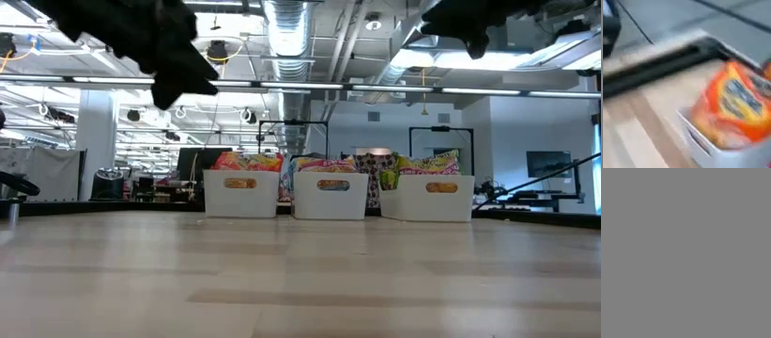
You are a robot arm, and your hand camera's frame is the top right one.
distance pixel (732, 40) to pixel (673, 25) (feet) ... 2.3
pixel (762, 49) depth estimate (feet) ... 8.7
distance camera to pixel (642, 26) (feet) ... 11.3
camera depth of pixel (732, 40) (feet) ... 9.3
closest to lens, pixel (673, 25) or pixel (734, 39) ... pixel (734, 39)
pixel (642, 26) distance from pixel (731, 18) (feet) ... 2.6
